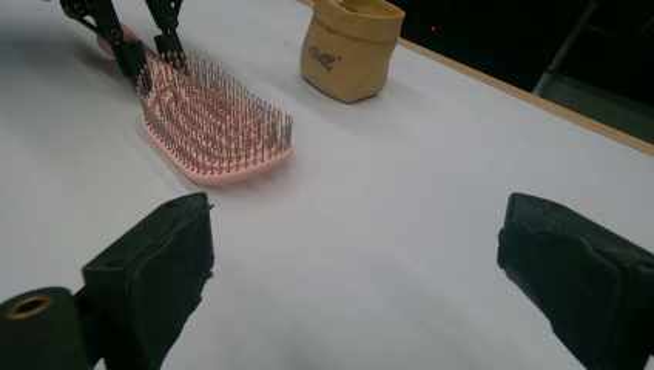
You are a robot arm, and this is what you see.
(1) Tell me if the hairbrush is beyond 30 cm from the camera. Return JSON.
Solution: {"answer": false}
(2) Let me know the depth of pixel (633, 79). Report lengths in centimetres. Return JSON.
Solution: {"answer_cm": 127.7}
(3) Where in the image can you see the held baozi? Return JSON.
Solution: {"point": null}
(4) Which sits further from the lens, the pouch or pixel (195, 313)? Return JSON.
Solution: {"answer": "pouch"}
